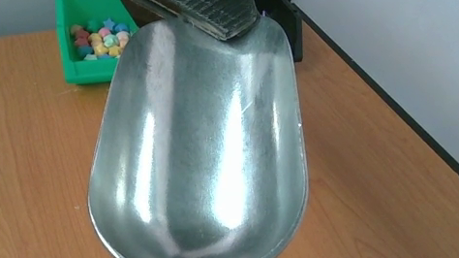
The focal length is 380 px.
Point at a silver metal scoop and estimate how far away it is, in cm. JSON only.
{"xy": [198, 182], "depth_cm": 11.7}
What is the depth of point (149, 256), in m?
0.098
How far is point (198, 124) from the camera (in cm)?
12.7
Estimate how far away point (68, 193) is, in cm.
43.9
